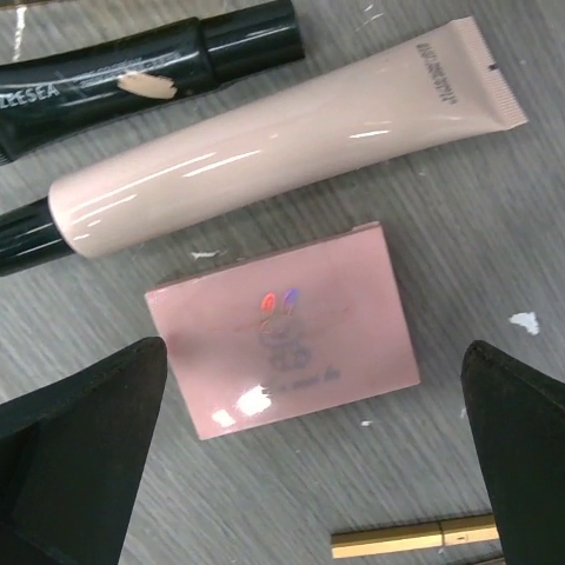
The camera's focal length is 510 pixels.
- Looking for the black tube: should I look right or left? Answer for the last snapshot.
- Left.
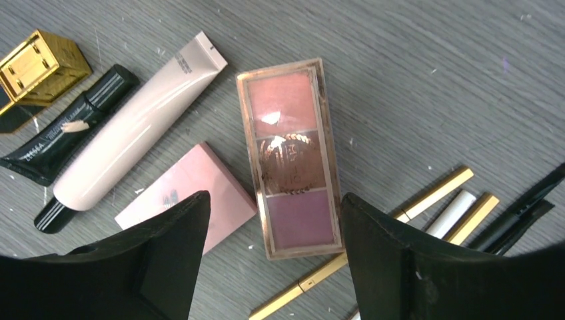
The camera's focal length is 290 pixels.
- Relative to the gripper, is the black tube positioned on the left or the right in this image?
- Left.
